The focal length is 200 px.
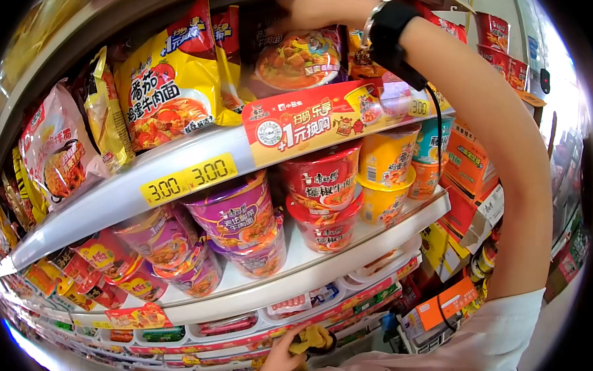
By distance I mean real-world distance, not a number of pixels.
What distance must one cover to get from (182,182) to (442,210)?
0.55 meters

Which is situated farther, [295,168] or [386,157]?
[386,157]

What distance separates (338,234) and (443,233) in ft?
2.37

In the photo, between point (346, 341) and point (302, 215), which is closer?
point (302, 215)

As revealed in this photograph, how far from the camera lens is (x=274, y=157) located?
190mm

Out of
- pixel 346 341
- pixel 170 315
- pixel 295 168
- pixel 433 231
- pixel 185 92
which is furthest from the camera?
pixel 346 341

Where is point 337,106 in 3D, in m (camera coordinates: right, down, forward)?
(0.042, -0.080, 0.195)

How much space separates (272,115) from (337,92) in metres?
0.07

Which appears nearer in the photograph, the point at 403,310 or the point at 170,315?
the point at 170,315

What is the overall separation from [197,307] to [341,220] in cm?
32.1

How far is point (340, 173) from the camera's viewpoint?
0.26 m

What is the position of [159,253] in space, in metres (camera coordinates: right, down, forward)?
(-0.195, 0.098, 0.232)

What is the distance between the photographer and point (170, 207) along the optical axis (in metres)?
0.24

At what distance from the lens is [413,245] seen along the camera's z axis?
50.9 cm

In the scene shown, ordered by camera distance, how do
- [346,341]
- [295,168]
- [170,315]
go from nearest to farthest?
[295,168]
[170,315]
[346,341]

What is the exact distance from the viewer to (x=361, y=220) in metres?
0.41

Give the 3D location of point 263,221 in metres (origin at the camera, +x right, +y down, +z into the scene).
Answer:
(-0.045, 0.049, 0.269)

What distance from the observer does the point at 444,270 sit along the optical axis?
27.62 inches

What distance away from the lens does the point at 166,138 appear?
0.18 m

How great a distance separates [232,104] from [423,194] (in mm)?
442

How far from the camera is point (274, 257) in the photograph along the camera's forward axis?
33.0 centimetres

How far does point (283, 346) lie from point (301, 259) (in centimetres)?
17.8

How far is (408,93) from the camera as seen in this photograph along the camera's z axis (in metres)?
0.21
